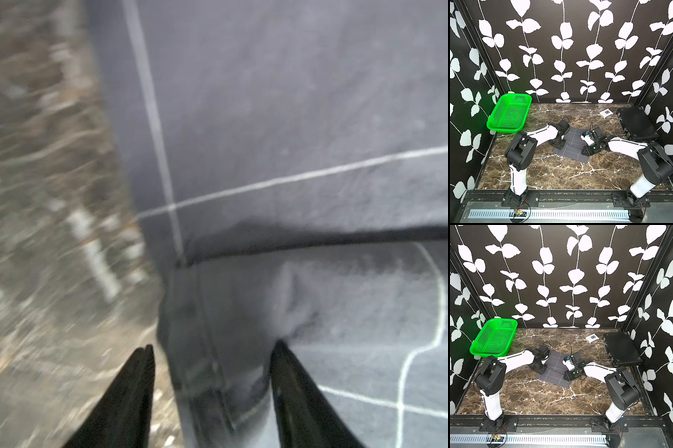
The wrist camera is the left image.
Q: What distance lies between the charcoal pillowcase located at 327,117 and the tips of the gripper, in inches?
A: 3.4
